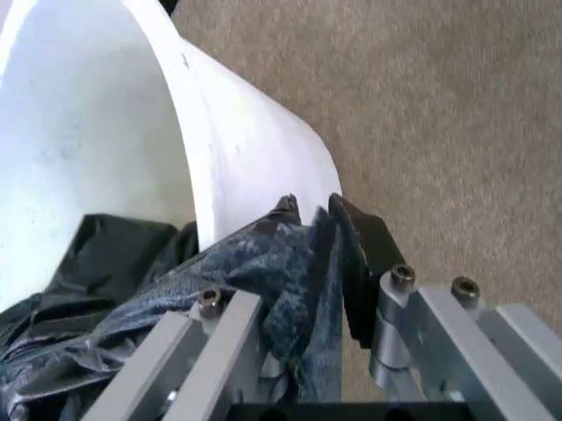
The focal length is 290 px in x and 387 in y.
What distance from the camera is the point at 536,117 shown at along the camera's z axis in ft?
0.858

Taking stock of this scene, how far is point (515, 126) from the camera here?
0.269 metres

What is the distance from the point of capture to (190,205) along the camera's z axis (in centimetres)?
36.6

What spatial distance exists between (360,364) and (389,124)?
222 millimetres

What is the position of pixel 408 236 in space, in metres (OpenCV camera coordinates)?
(0.147, 0.020, 0.321)

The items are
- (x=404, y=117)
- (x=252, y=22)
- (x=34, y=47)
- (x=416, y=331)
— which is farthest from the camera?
(x=252, y=22)

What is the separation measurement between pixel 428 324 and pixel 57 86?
0.287 m

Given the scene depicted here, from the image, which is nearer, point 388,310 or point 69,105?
point 388,310

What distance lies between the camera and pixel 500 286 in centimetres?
28.1

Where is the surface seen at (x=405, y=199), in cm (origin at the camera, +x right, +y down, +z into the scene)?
(14.3, -1.2, 32.0)

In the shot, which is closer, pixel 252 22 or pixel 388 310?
pixel 388 310

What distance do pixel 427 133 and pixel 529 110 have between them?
8.6 centimetres

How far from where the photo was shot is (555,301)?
0.262 metres

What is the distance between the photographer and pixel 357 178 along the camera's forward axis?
13.59 inches

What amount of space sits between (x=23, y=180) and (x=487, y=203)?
435mm

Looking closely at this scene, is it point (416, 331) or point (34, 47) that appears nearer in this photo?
point (416, 331)

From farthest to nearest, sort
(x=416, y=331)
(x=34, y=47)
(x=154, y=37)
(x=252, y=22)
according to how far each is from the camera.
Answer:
(x=252, y=22) → (x=34, y=47) → (x=154, y=37) → (x=416, y=331)

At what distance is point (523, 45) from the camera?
0.264m

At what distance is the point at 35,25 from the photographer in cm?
19.0

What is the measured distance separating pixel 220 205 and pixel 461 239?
282mm

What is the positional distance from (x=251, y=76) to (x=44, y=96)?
10.05 inches

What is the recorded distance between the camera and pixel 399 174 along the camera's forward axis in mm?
322

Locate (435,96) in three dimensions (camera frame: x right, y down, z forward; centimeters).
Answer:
(16.7, -9.4, 30.1)
